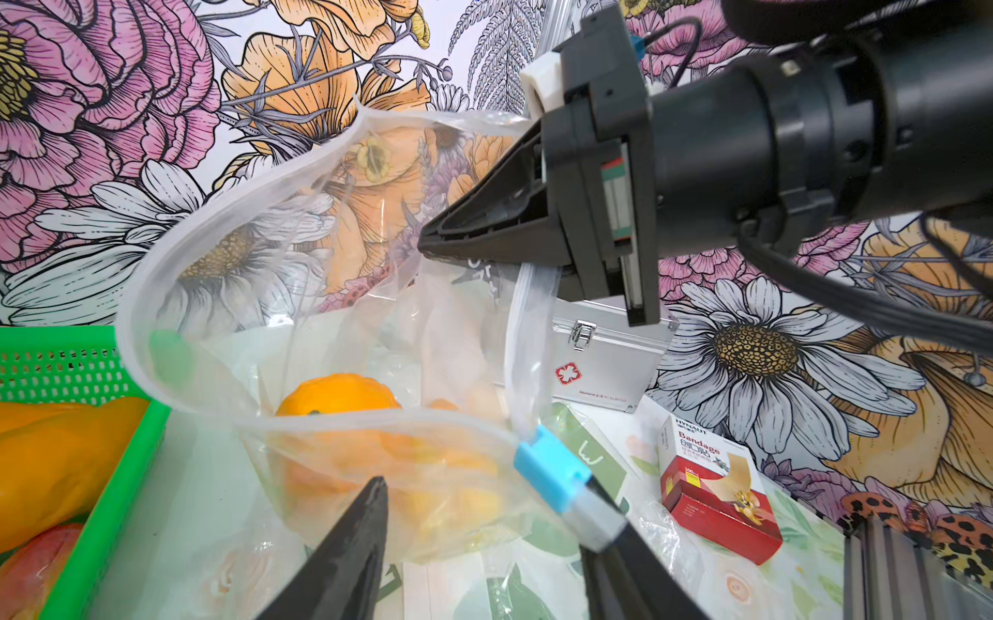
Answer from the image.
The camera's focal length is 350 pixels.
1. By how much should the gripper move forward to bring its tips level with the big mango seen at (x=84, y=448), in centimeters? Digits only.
12.4
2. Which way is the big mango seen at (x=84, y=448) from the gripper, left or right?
left
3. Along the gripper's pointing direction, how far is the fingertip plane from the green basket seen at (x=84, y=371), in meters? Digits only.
0.205
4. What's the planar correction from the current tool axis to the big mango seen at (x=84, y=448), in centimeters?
30.2 to the left, 12.4 down
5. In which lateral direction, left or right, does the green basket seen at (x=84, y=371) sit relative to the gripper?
left
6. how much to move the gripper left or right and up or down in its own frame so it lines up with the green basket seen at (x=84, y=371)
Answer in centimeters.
38.2 to the left, 11.8 down
